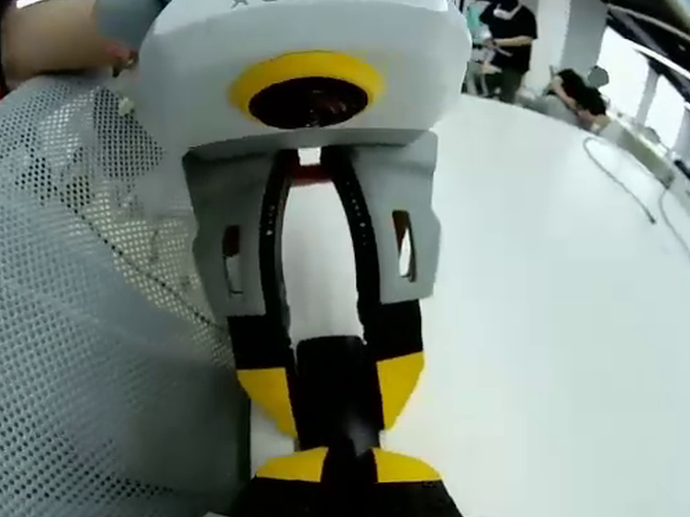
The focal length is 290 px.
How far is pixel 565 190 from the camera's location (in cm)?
32.2

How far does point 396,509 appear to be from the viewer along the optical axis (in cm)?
5.4

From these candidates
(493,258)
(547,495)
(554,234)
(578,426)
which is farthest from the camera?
(554,234)

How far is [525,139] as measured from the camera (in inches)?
17.48

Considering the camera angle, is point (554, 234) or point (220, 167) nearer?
point (220, 167)

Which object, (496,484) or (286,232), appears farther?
(286,232)

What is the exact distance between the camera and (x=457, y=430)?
130 mm

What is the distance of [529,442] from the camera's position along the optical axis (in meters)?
0.119

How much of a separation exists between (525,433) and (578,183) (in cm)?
41.3

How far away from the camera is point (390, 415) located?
125 millimetres

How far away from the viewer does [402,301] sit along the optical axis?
0.371 feet

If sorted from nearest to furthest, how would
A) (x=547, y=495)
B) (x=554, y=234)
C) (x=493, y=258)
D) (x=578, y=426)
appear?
(x=547, y=495)
(x=578, y=426)
(x=493, y=258)
(x=554, y=234)

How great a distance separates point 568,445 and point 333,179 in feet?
0.659

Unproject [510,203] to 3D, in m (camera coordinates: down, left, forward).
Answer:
(-0.067, -0.178, 0.280)

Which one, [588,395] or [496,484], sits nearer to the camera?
[496,484]

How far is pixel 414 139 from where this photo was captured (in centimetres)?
9.4

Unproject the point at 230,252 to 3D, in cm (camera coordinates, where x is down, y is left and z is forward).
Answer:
(-0.3, 4.4, 10.8)

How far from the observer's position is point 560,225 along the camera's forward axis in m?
0.261

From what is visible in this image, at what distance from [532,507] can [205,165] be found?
0.742ft

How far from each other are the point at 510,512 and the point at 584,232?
11.91 inches

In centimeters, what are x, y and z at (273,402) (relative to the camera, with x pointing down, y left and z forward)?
(6.3, 3.2, 11.7)

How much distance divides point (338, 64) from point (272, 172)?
61mm

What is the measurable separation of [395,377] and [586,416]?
0.148 m
